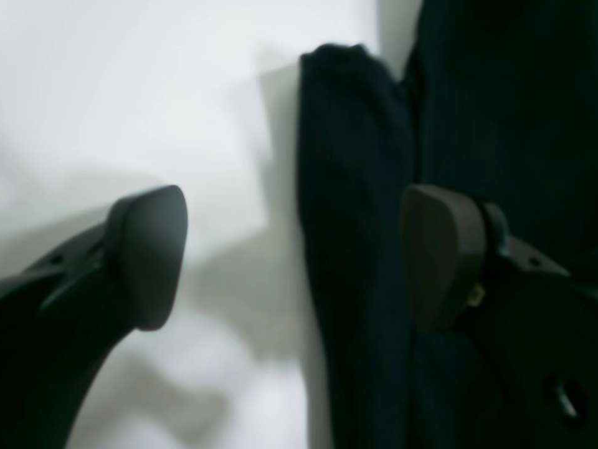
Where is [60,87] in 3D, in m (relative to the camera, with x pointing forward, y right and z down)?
(0.103, -0.072, -0.041)

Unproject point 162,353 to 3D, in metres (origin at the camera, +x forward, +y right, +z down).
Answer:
(0.105, -0.043, 0.040)

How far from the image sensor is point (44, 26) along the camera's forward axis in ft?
0.334

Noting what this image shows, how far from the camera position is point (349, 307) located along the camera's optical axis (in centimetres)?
12.5

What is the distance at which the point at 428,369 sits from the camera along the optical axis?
13.3 centimetres

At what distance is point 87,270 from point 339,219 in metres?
0.084

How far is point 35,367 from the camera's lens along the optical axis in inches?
2.31

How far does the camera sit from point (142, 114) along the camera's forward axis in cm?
11.1

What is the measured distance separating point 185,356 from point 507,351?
9.0 cm

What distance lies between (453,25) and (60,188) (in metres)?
0.180

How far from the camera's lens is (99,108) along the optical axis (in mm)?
107

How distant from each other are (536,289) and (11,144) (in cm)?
13.6

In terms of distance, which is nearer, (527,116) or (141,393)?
(141,393)

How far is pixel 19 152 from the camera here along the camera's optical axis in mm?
97

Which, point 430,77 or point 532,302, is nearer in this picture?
point 532,302

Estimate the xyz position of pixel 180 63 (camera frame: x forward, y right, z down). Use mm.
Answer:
(117, -41, -55)

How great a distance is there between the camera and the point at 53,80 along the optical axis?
0.335ft

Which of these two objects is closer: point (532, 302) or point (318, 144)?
point (532, 302)

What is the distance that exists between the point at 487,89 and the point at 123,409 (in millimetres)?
201

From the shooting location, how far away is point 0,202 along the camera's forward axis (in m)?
0.095

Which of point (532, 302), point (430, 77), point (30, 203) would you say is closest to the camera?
point (532, 302)

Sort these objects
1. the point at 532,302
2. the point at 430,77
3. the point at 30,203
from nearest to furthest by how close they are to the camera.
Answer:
the point at 532,302
the point at 30,203
the point at 430,77

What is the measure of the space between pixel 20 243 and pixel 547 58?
0.238 metres
